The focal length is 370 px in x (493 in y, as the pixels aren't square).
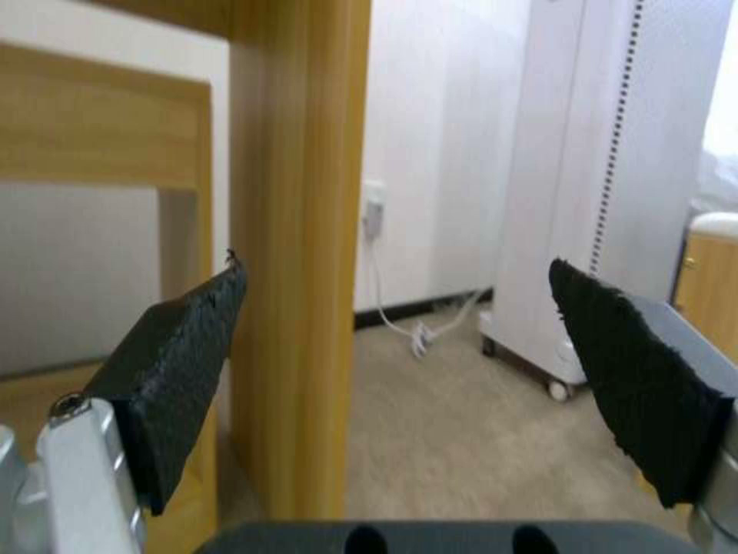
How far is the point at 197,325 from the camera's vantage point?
0.291 ft

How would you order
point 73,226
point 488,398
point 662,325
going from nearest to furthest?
point 662,325, point 73,226, point 488,398

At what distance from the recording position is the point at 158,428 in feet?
0.238

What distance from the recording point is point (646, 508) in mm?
682

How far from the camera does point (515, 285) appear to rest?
1.054 meters

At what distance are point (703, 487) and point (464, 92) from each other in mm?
1402

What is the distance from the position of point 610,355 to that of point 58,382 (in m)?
0.849

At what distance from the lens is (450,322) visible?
1378 mm

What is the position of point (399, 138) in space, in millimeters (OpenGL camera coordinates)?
(93, 344, -1224)

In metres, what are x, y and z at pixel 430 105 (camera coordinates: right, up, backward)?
(0.205, 0.443, -1.272)

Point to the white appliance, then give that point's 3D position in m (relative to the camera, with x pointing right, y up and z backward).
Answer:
(615, 177), at (0.569, 0.174, -0.859)

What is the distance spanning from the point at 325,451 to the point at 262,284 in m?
0.211

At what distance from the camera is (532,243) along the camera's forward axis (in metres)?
1.004

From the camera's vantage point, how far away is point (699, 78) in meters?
0.965

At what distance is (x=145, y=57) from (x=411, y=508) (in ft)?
2.871

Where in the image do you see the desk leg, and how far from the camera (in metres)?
[297,254], 0.435 metres

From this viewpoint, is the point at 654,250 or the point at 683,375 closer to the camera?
the point at 683,375

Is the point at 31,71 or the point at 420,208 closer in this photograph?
the point at 31,71

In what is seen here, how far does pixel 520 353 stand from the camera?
104.5cm
